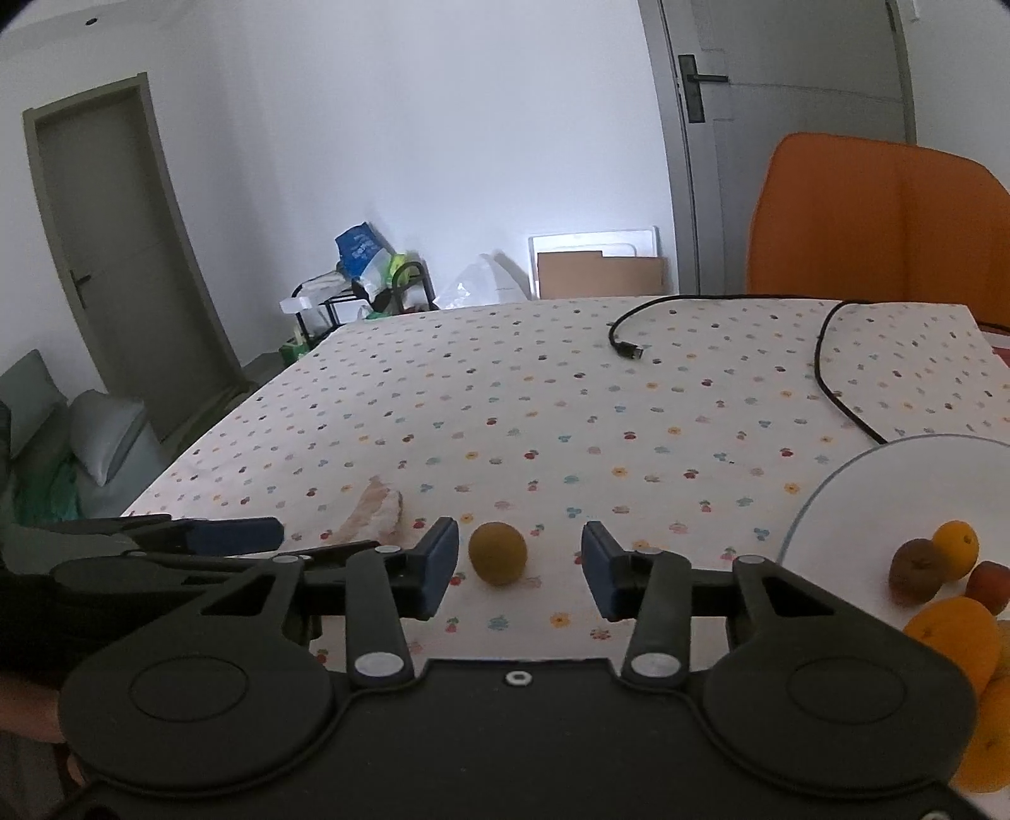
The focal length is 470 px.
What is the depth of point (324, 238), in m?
1.923
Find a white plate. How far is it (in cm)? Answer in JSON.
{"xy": [840, 499], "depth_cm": 14.7}
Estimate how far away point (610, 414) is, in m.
0.281
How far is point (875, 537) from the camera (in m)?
0.141
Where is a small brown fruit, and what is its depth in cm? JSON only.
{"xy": [497, 554], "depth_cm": 19.1}
